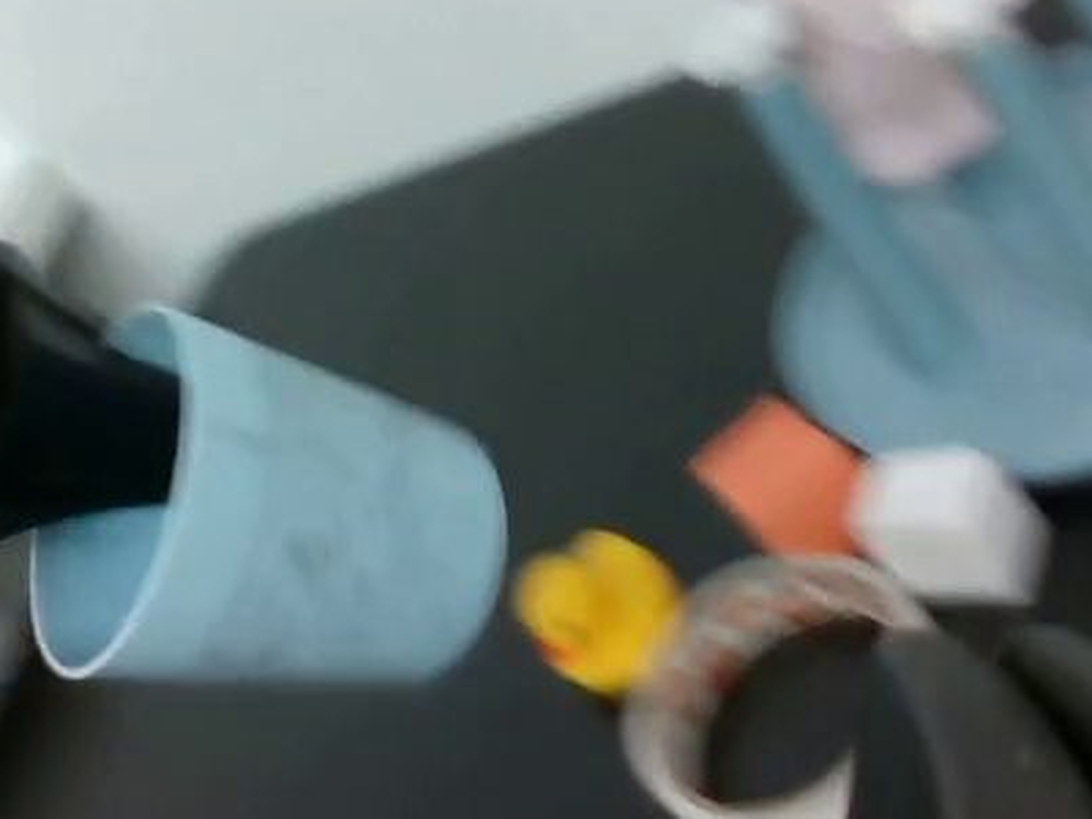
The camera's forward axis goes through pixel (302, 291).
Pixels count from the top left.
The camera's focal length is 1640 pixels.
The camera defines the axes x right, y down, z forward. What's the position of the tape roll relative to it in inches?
4.5, 3.1, 16.5

